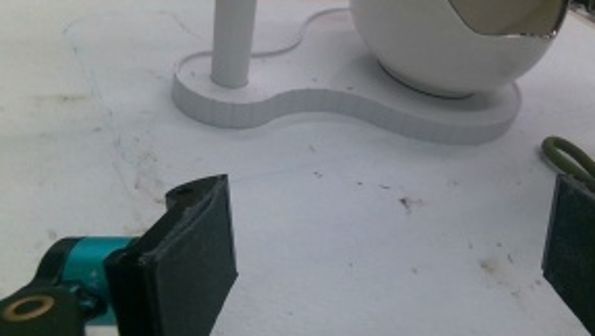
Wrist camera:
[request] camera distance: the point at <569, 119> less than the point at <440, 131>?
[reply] no
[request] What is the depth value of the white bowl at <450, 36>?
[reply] The white bowl at <450, 36> lies at roughly 0.241 m from the camera.
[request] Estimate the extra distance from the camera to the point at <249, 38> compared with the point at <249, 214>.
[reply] Along the depth axis, the point at <249, 38> lies beyond the point at <249, 214> by 0.042 m.
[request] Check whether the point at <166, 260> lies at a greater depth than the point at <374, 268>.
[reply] no
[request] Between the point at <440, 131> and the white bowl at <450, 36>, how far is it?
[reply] The distance from the white bowl at <450, 36> to the point at <440, 131> is 0.058 m.
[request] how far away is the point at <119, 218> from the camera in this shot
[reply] From where the picture was taken, the point at <119, 218> is about 0.185 m away.
